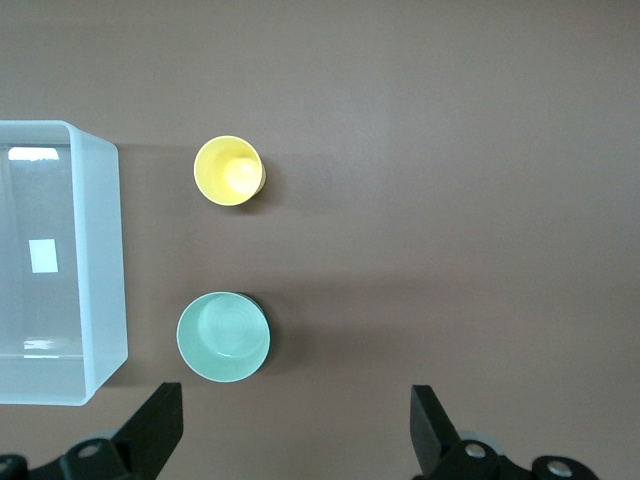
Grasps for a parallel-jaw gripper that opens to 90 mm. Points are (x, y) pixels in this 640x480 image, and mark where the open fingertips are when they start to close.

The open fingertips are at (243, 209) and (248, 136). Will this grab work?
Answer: Yes

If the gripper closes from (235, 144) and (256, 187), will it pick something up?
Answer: No

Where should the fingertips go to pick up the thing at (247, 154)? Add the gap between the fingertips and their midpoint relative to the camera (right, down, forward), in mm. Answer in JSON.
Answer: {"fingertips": [[230, 206], [246, 138]], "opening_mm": 90, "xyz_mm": [-110, -92, 502]}

